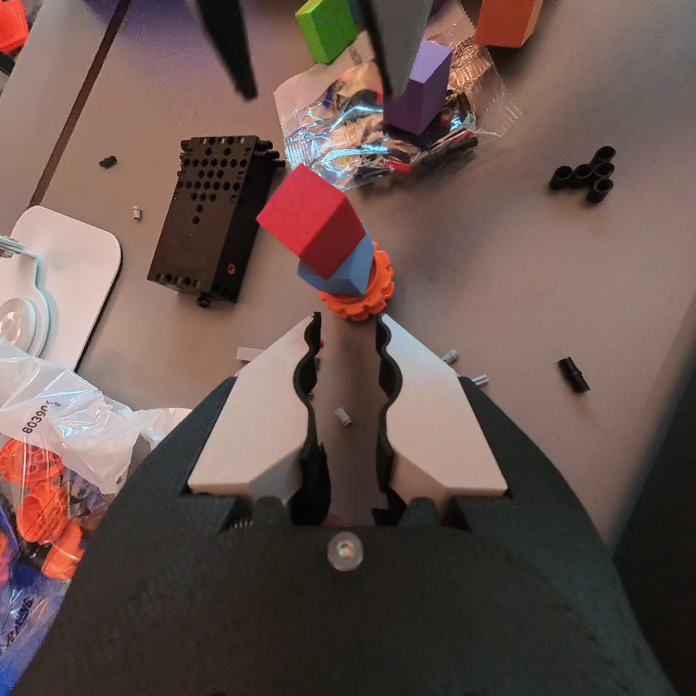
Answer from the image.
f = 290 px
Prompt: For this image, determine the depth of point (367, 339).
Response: Around 6.6 inches.

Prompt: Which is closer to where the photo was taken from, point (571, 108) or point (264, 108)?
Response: point (571, 108)

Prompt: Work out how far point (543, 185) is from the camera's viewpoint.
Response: It's about 5.9 inches away.

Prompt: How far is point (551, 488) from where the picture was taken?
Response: It's roughly 2.4 inches from the lens.

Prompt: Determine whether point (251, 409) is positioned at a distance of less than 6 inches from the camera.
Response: Yes.

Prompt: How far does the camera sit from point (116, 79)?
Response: Its depth is about 11.1 inches.

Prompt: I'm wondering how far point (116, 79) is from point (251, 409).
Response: Roughly 15.6 inches in a straight line.

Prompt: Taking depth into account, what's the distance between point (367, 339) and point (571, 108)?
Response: Estimated: 6.3 inches.

